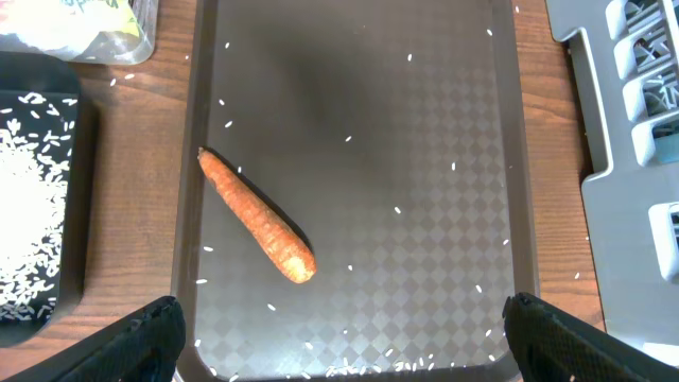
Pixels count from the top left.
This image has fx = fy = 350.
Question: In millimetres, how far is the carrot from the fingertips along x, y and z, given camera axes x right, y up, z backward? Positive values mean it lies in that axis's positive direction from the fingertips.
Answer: (-41, -7, -154)

